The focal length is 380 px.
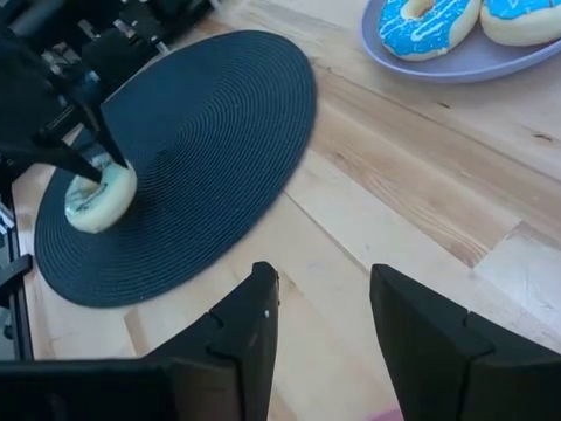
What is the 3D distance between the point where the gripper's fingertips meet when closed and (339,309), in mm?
146

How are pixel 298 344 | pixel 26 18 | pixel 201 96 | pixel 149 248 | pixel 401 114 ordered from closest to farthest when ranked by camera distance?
pixel 298 344
pixel 401 114
pixel 149 248
pixel 201 96
pixel 26 18

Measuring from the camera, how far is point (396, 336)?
8.6 centimetres

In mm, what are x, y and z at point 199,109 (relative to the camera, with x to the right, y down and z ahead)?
(-94, -117, 444)

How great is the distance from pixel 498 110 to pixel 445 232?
0.105 metres

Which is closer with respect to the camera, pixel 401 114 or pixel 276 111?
pixel 401 114

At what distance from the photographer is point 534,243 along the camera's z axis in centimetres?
21.4

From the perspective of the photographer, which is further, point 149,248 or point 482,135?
point 149,248

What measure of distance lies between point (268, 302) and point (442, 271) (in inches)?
7.05

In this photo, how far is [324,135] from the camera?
336 millimetres

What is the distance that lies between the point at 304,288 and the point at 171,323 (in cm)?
11.4

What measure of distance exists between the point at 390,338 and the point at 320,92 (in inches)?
12.38

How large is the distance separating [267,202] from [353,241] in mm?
86

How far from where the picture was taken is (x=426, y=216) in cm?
25.3

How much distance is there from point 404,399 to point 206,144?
1.156ft

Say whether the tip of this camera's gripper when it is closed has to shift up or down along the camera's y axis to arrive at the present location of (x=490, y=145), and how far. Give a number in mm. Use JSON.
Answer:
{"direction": "up", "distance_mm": 65}

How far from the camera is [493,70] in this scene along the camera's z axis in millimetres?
263

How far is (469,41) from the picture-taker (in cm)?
30.9

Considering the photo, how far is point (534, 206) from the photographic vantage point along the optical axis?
0.738 ft

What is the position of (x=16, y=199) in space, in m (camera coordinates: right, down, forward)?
(-0.367, -0.015, 0.535)

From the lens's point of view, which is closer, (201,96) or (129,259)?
(129,259)

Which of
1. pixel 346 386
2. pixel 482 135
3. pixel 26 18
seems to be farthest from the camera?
pixel 26 18

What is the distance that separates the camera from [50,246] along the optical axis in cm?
43.1

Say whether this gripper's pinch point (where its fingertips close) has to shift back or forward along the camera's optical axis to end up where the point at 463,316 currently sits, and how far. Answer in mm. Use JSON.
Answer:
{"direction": "back", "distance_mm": 37}

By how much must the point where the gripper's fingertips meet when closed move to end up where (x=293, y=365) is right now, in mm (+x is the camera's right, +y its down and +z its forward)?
(-4, 78, 130)

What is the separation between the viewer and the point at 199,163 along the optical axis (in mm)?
390

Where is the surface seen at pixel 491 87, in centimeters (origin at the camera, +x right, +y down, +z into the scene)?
(16.0, -9.4, 28.5)
